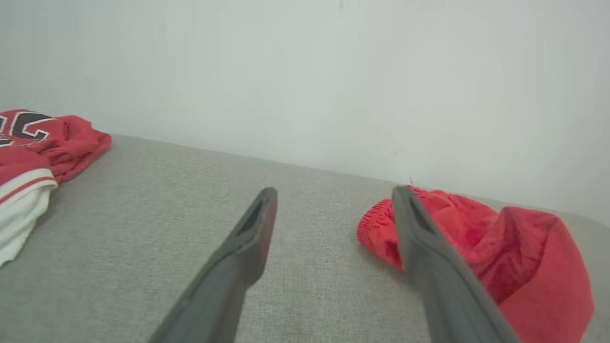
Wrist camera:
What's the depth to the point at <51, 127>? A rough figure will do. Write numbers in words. Thirty-five centimetres
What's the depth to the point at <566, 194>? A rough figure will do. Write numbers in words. Sixty-four centimetres
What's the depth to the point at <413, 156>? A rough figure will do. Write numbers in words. Sixty centimetres
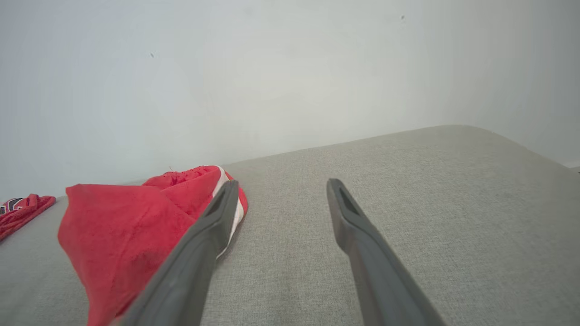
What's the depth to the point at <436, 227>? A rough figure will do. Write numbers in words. Twenty-two centimetres
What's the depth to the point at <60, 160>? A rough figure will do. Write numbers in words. Sixty-five centimetres
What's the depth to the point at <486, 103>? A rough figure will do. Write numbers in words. Fifty-two centimetres
